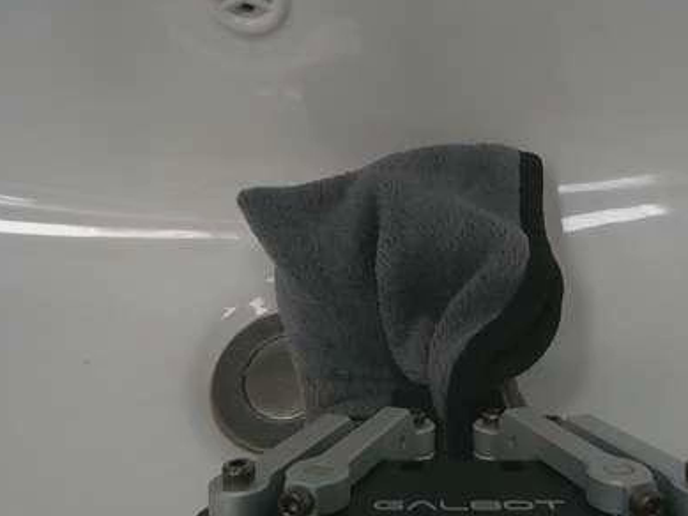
Can you tell how far the point at x=428, y=83 is from the camera? (in cm) Just the number.
22.4
How far does the dark grey towel at x=404, y=299 lie from the point of view of this shot? (in cm) Just the number.
18.6
From where this photo was taken, how far away is the point at x=66, y=306? (in cm) Just the number.
28.0
